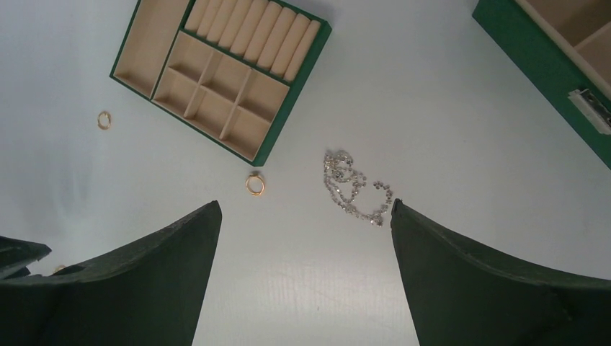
Query: What distance separates the surface at <488, 259> from the camera?
A. 1.7 centimetres
B. 8.2 centimetres
C. 3.7 centimetres
Result: B
Query: If I drew a straight line from the surface at <537, 262> to the surface at <455, 148>, how long would it be?
A. 25.3 centimetres
B. 5.7 centimetres
C. 12.0 centimetres
D. 53.3 centimetres
Result: C
Query: From the camera's point of view, which is nearer: the surface at <537, 262> or the surface at <77, 107>?
A. the surface at <537, 262>
B. the surface at <77, 107>
Result: A
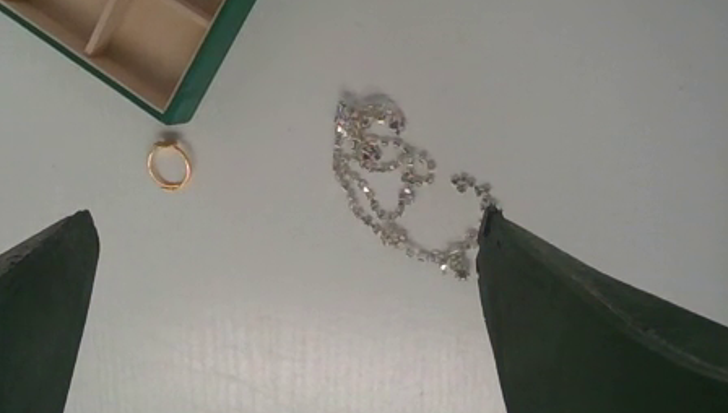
Query: What distance separates the surface at <384, 83> from the camera?
A. 8.1 centimetres
B. 54.1 centimetres
C. 28.7 centimetres
D. 15.2 centimetres
Result: C
Query: If I drew a straight line from the surface at <589, 15> to the surface at <312, 217>, how long would it be?
A. 50.8 centimetres
B. 21.1 centimetres
C. 13.6 centimetres
D. 32.8 centimetres
Result: C
